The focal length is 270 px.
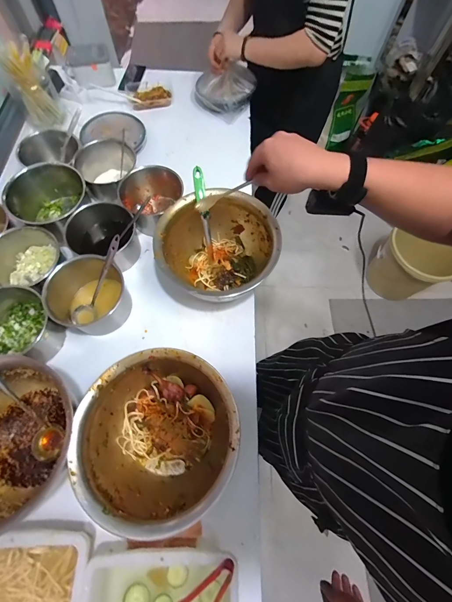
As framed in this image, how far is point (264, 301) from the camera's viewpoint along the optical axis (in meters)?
1.466

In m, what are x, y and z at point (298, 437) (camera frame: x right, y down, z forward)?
(0.138, 0.262, 0.526)

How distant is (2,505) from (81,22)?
1703mm

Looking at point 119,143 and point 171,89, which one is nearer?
point 119,143

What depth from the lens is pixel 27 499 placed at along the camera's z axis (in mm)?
515

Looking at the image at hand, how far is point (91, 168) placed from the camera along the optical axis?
2.710 ft

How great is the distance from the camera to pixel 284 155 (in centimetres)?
37.4

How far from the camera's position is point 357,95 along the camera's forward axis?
1.482m

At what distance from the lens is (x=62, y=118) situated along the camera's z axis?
95.3 cm

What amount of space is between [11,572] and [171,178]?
2.914 ft

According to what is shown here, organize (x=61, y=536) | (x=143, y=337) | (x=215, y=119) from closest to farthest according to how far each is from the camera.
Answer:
1. (x=61, y=536)
2. (x=143, y=337)
3. (x=215, y=119)

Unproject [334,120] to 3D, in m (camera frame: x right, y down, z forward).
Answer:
(0.620, -1.038, 1.575)

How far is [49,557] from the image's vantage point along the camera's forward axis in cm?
47.2

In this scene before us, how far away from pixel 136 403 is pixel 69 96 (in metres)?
1.073

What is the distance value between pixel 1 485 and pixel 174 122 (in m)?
1.114

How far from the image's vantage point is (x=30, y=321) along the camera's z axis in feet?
2.243

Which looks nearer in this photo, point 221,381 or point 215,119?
point 221,381

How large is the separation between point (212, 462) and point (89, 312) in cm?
46.0

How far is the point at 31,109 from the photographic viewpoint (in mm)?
872

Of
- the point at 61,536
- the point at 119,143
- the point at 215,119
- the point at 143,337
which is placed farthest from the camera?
the point at 215,119

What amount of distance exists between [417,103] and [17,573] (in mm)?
1998

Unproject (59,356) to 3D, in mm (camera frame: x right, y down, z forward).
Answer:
(-401, 134, 662)

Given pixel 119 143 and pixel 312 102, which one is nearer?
pixel 119 143
